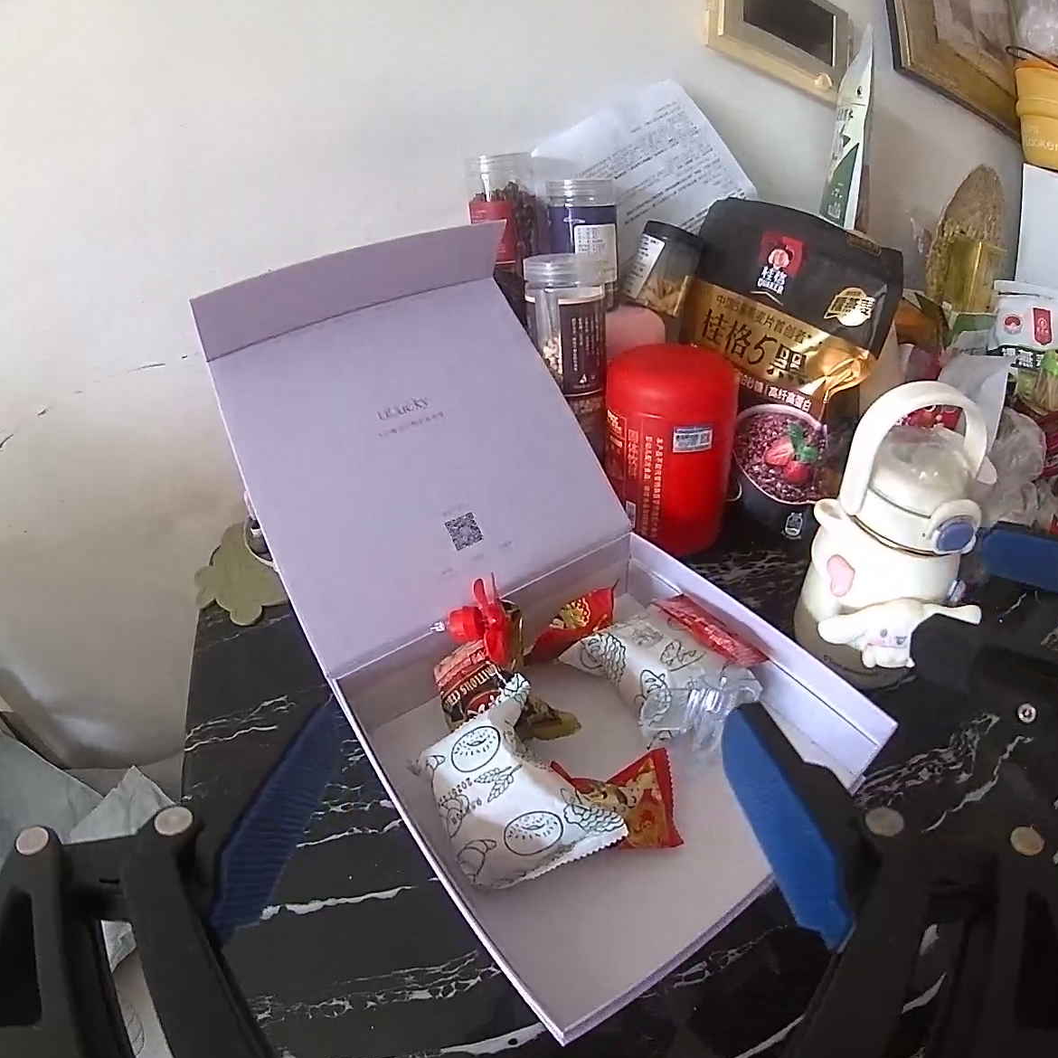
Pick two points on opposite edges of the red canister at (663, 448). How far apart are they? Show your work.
Real size ≈ 9.3 cm
Edges: (607, 445), (731, 452)
Size in the image = sqrt((731 - 607)^2 + (452 - 445)^2) = 124 px
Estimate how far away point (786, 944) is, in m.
0.203
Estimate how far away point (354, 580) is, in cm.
31.1
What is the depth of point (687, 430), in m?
0.370
